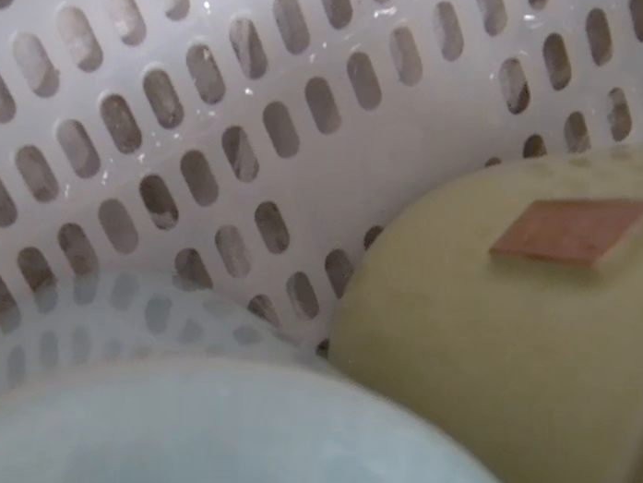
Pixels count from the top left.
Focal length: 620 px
measured depth of point [635, 37]: 155 mm
point [290, 112] distance from lens: 131 mm
viewer distance to point [590, 69]: 153 mm
point [409, 185] depth from viewpoint: 141 mm
